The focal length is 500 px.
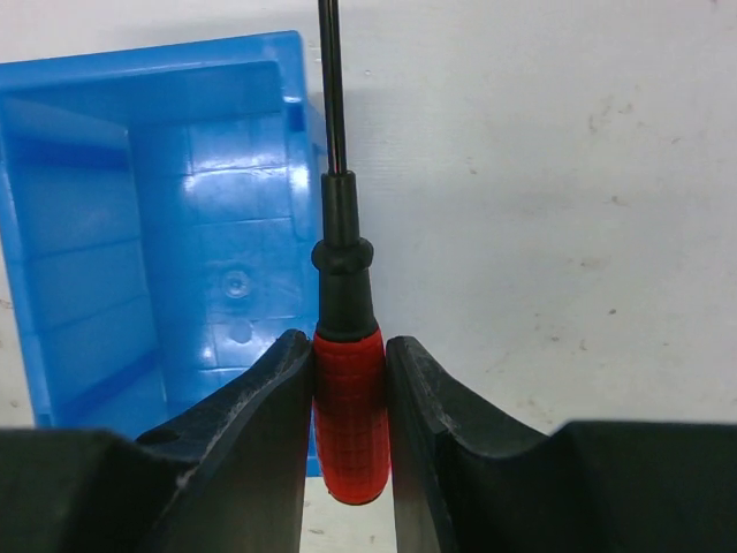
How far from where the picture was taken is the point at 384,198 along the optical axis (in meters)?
0.330

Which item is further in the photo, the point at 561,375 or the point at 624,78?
the point at 561,375

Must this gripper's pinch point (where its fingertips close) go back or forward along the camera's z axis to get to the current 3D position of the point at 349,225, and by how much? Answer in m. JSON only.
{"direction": "back", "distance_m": 0.029}

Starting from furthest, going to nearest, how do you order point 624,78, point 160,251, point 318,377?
1. point 160,251
2. point 624,78
3. point 318,377

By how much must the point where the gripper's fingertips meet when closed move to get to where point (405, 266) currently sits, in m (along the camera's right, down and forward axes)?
(0.031, -0.025, 0.188)

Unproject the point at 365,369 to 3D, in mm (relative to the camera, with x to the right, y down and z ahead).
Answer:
(-1, 24, 128)

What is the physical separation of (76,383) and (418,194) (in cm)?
23.0

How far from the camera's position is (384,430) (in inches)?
5.41

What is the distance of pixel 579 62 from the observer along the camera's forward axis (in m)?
0.310

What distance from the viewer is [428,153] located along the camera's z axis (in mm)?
324

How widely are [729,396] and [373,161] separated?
0.949 feet

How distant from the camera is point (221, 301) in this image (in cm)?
34.6

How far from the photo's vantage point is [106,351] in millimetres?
298

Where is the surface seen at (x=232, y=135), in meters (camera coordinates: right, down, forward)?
(-0.090, -0.093, 0.326)

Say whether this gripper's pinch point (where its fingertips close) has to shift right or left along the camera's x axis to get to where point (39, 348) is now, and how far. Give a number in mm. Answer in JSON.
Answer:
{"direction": "left", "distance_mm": 157}

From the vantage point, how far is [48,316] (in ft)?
0.821

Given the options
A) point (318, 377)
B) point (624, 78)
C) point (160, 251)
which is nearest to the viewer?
point (318, 377)

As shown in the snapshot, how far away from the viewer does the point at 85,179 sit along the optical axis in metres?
0.285

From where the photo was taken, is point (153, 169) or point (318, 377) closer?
point (318, 377)

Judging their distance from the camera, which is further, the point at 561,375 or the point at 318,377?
the point at 561,375

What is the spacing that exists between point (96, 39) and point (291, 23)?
130 mm

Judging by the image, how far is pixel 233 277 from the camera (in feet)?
1.124

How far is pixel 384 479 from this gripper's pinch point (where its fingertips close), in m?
0.042

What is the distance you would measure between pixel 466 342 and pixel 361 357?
22.9cm

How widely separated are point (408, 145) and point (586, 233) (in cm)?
13.0

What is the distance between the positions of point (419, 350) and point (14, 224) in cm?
21.6

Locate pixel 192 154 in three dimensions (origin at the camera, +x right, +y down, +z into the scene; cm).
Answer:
(-11.7, -8.1, 32.9)
